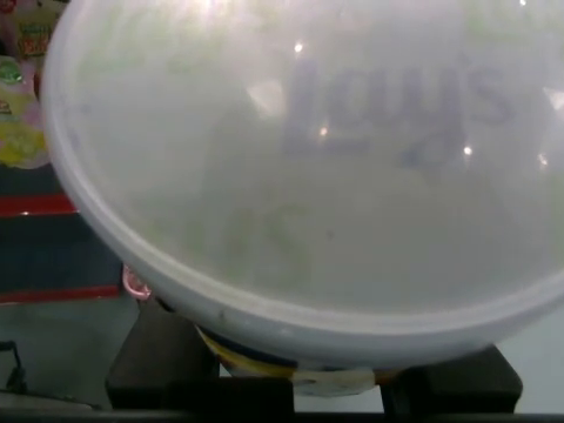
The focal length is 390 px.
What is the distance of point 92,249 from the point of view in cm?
100.8

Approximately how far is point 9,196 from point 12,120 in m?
0.142

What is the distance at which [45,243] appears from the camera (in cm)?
98.8

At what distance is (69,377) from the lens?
38.73 inches

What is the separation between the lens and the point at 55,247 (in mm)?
990

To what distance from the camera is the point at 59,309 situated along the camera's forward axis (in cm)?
104.1

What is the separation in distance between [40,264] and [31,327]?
0.625ft

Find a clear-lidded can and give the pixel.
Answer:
[341, 165]

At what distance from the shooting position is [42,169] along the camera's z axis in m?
0.670

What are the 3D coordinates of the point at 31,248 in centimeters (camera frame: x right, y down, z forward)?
(-66.4, 9.8, 97.6)

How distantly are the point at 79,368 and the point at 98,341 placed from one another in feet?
0.259

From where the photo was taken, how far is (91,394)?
0.978m

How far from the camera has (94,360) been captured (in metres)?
1.012

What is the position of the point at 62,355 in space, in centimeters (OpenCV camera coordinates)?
(-59.2, 38.8, 100.1)
